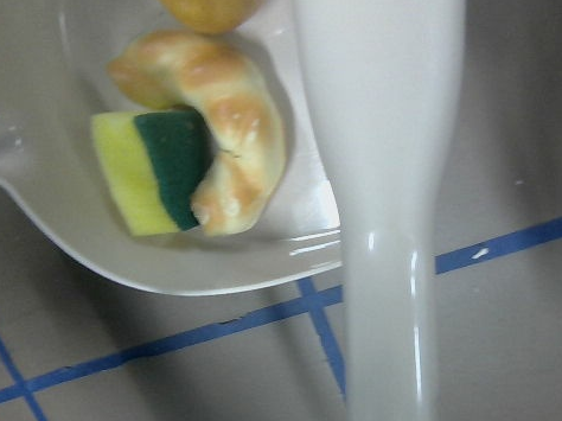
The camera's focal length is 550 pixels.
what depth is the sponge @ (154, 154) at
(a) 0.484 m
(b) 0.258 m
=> b
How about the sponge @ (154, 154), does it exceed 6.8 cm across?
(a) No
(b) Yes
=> a
